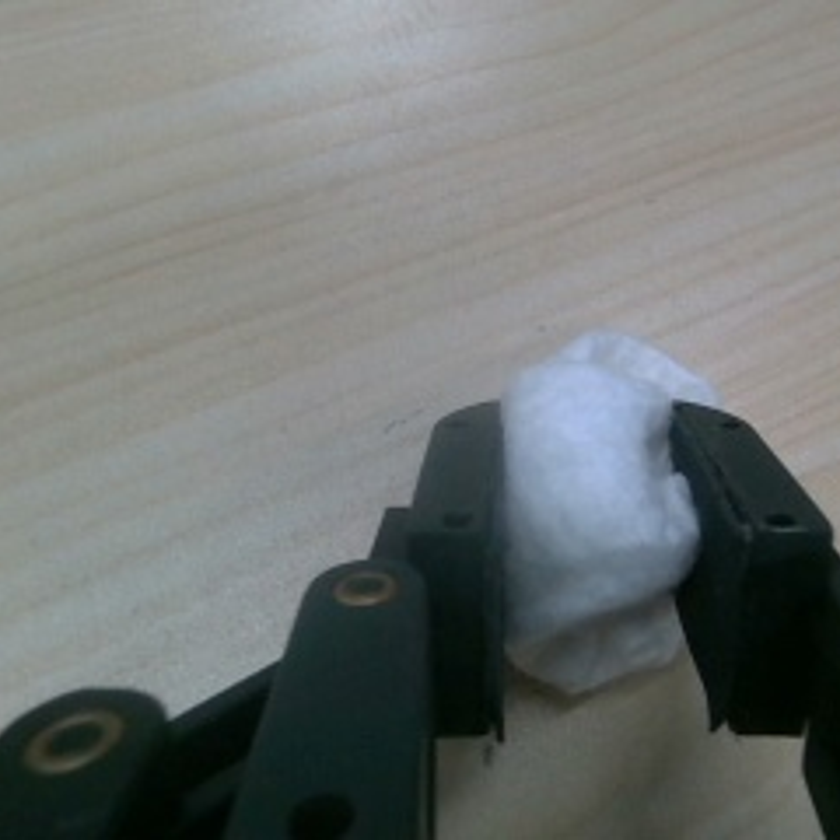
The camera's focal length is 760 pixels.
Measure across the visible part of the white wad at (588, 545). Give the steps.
Physical size ≈ 4.7 cm
Edge pixels: (565, 694), (621, 335)
Apparent size = √((621 − 565)² + (694 − 335)²) = 363 px
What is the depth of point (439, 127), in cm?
14.3
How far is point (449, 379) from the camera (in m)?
0.123
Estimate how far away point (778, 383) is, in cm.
13.0
